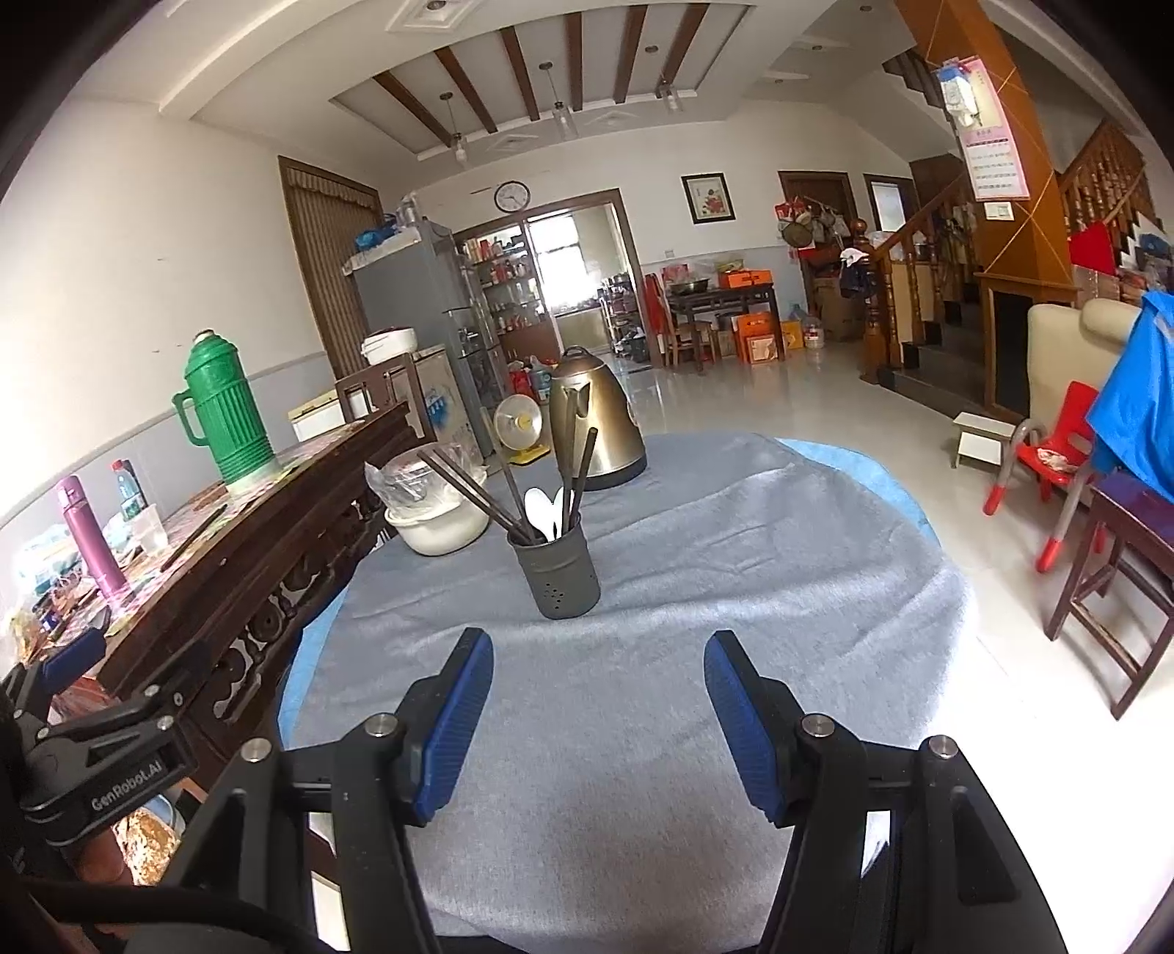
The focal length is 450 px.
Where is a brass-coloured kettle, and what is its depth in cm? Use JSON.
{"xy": [585, 385], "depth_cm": 71.4}
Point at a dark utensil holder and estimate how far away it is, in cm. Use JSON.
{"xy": [560, 571], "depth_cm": 46.9}
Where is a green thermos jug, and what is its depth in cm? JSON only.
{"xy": [234, 435], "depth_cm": 64.8}
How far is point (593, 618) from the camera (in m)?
0.486
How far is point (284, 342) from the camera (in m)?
1.866
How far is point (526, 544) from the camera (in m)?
0.492
